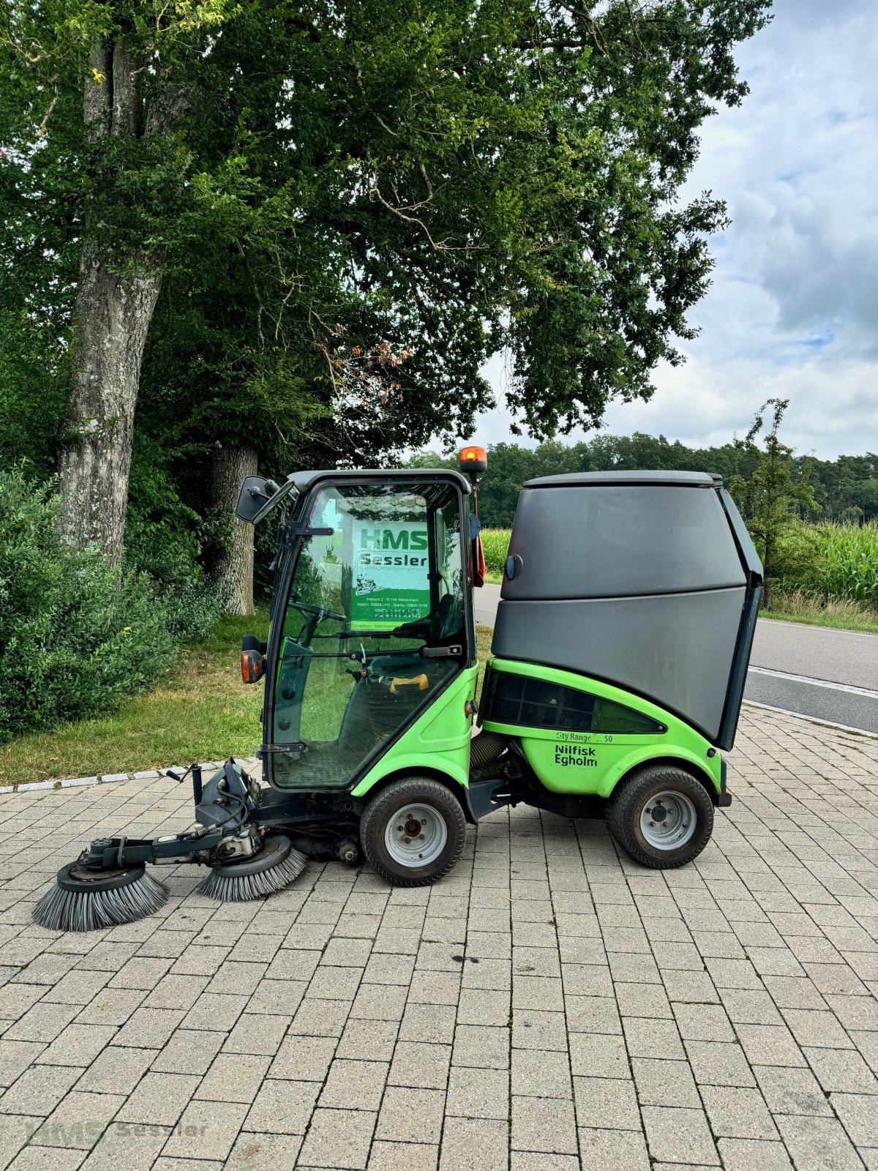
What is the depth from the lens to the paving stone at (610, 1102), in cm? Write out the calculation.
Opposite edges: (575, 1102), (637, 1103)
Actual size across the view ≈ 19.8 cm
Size in pixels = √((637 - 575)² + (1103 - 1102)²) = 62 px
Focal length ≈ 850 px
Distance = focal length × actual size / size in pixels = 850 × 19.8 / 62 = 271.5 cm
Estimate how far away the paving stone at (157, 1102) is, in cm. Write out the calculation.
Opposite edges: (116, 1119), (199, 1077)
Actual size across the view ≈ 29.7 cm
Size in pixels = √((199 - 116)² + (1119 - 1077)²) = 93 px
Distance = focal length × actual size / size in pixels = 850 × 29.7 / 93 = 271.5 cm
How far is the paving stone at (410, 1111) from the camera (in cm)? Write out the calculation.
Opposite edges: (378, 1116), (442, 1116)
Actual size across the view ≈ 19.9 cm
Size in pixels = 442 - 378 = 64 px
Distance = focal length × actual size / size in pixels = 850 × 19.9 / 64 = 264.3 cm
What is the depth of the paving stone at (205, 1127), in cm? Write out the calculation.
Opposite edges: (162, 1155), (247, 1105)
Actual size across the view ≈ 29.7 cm
Size in pixels = √((247 - 162)² + (1155 - 1105)²) = 99 px
Distance = focal length × actual size / size in pixels = 850 × 29.7 / 99 = 255.0 cm
